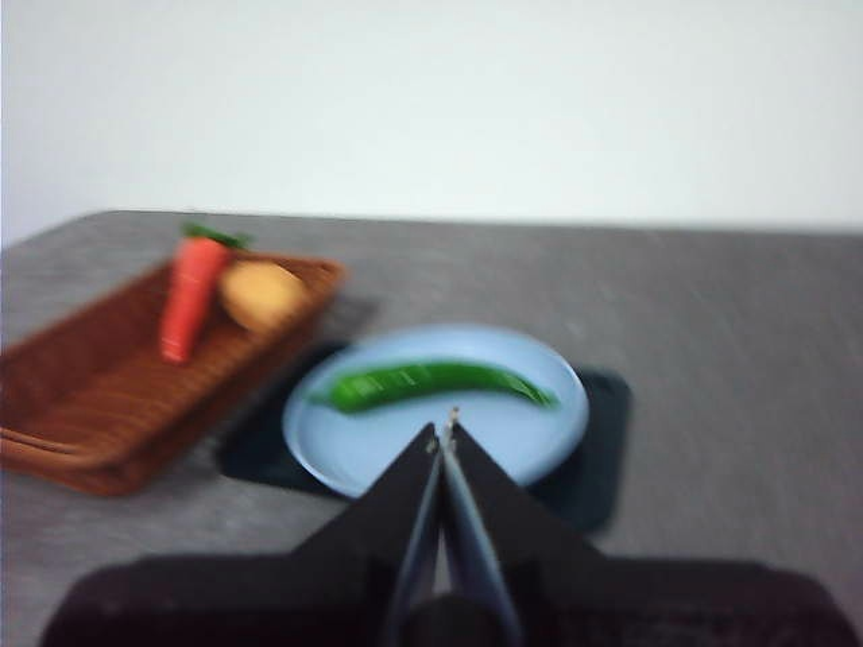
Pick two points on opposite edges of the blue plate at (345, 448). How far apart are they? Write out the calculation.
True size ≈ 20.1 cm
Edge pixels: (284, 419), (585, 397)
Size in the image = √((585 − 284)² + (419 − 397)²) = 302 px
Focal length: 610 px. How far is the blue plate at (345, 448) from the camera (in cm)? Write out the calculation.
Distance = focal length × true size ÷ size in the image = 610 × 20.1 ÷ 302 = 40.6 cm
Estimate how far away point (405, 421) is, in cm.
43.3
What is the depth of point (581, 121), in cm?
68.7
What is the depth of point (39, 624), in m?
0.320
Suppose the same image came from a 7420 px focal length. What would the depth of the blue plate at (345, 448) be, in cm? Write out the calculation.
Distance = focal length × true size ÷ size in the image = 7420 × 20.1 ÷ 302 = 493.8 cm
